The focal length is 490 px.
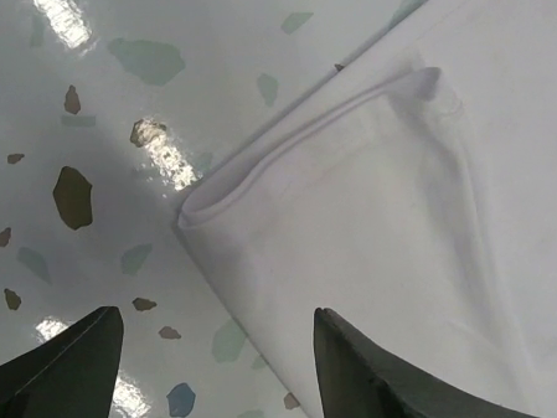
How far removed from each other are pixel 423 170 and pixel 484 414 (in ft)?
0.52

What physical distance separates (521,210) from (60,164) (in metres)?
0.22

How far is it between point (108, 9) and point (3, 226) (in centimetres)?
7.7

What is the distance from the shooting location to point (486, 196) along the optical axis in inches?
9.40

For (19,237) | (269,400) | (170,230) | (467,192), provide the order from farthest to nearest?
(467,192)
(269,400)
(170,230)
(19,237)

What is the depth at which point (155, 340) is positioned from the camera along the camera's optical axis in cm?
17.9

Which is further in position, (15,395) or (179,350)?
(179,350)

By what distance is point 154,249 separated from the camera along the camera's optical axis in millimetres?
173

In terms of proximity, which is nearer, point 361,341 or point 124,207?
point 361,341

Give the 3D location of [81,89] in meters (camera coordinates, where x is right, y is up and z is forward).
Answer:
(-0.063, 0.038, 0.153)

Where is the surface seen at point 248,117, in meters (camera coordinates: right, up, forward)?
(-0.011, 0.033, 0.179)

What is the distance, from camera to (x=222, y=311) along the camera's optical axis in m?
0.19

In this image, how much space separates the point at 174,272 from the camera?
0.18 meters

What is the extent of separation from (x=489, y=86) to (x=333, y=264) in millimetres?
107

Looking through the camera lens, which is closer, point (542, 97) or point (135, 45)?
point (135, 45)

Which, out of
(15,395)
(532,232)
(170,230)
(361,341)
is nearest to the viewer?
(15,395)

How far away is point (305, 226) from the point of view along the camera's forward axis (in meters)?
0.20

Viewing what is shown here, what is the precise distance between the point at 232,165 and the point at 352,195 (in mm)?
55

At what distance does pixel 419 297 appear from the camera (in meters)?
0.23

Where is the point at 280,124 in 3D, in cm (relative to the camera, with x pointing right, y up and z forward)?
(0.1, 3.2, 18.5)

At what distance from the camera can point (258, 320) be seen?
0.648 ft

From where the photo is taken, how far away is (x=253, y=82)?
17.8cm

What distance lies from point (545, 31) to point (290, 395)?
0.661 ft
